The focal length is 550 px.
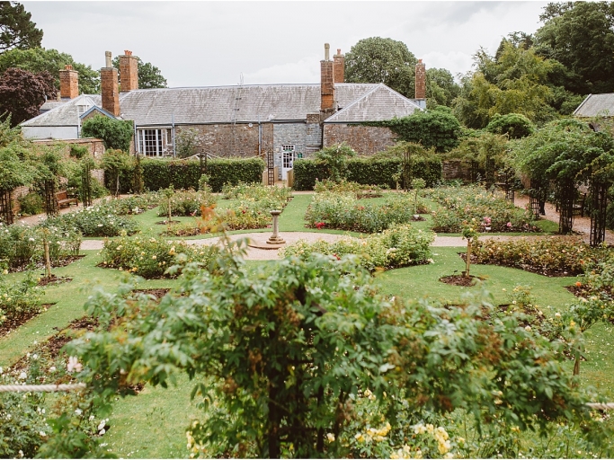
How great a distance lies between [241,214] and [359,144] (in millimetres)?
15432

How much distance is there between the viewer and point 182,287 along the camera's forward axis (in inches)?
125

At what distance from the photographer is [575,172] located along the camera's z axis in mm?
13041

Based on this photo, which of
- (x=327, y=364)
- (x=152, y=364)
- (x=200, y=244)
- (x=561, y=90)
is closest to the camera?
(x=152, y=364)

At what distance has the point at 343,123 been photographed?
30.5m

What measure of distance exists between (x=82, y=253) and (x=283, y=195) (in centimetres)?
1010

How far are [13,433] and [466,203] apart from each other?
1506cm

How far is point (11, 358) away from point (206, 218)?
483 cm

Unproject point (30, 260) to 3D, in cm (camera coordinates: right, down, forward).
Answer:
(-580, 65, 1156)

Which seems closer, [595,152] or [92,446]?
[92,446]

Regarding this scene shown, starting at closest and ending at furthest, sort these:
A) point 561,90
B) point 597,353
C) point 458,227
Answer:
point 597,353 < point 458,227 < point 561,90

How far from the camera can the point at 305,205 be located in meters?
21.1

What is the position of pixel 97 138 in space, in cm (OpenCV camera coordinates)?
(-1057, -461, 2789)

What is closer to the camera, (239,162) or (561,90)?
(239,162)

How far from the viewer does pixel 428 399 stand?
2638mm

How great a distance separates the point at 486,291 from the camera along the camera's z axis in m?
2.97

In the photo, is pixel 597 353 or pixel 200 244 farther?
pixel 200 244

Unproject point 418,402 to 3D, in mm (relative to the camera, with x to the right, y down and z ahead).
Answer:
(529, 818, 2640)

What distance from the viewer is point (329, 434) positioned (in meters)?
3.37

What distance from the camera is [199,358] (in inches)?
104

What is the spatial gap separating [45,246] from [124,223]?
5.18 metres

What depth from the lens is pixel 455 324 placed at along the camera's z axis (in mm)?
2831

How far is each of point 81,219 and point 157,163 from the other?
11.2m
